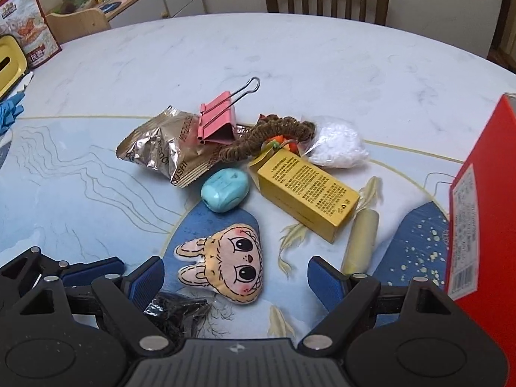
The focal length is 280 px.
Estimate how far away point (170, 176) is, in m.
0.208
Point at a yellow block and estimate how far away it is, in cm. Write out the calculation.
Location: (295, 185)
Opposite edges: (289, 214), (319, 168)
Apparent size = √((319 − 289)² + (214 − 168)²) = 55 px
True size ≈ 4.0 cm
Distance = focal length × true size ÷ apparent size = 280 × 4.0 ÷ 55 = 20.4 cm
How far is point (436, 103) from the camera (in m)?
0.252
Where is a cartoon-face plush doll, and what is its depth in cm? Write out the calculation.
Location: (227, 267)
Opposite edges: (178, 271), (262, 261)
Apparent size = √((262 − 178)² + (271 − 261)²) = 85 px
True size ≈ 5.3 cm
Distance = focal length × true size ÷ apparent size = 280 × 5.3 ÷ 85 = 17.5 cm
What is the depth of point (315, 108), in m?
0.270
